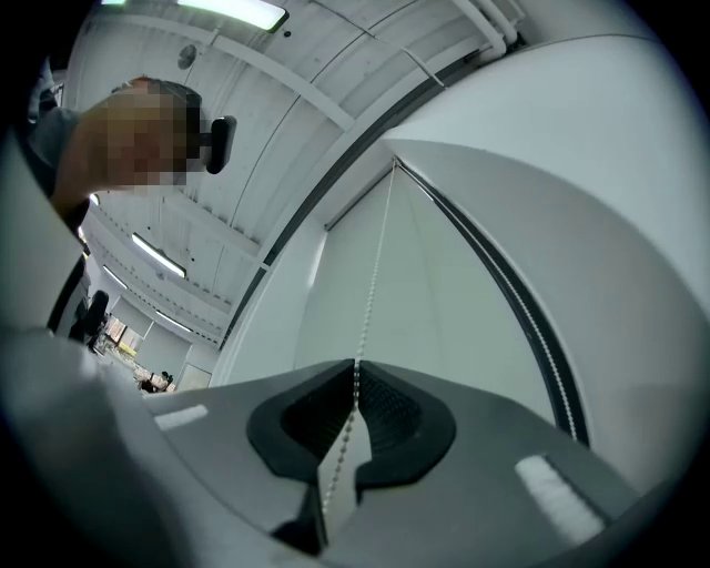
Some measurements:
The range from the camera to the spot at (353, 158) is 42.1 inches.
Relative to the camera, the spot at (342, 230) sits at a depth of 40.9 inches.
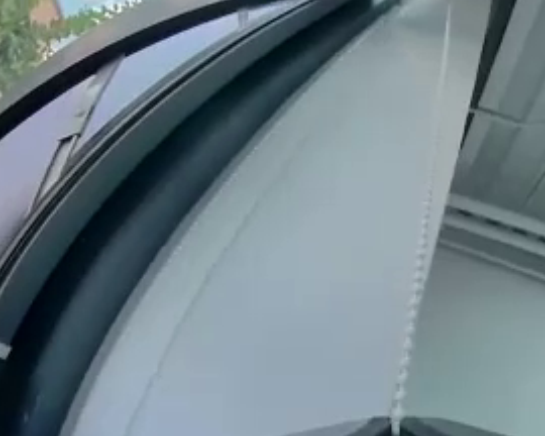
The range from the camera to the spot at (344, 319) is 8.0 inches.
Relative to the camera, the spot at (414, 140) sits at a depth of 12.4 inches.
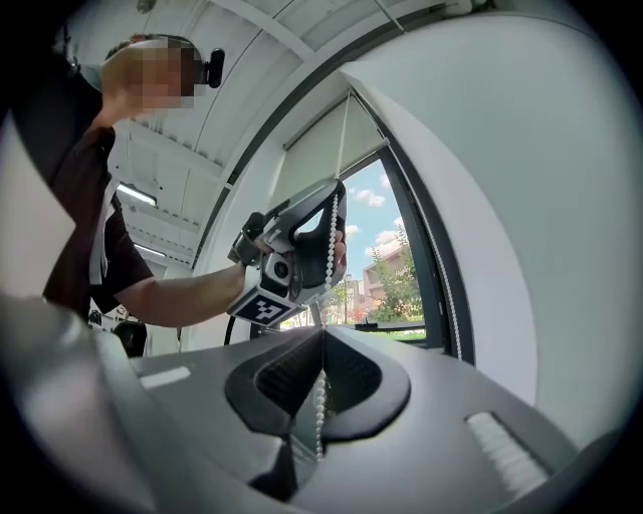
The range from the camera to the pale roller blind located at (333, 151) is 24.5 inches.
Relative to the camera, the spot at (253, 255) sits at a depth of 6.8 inches.
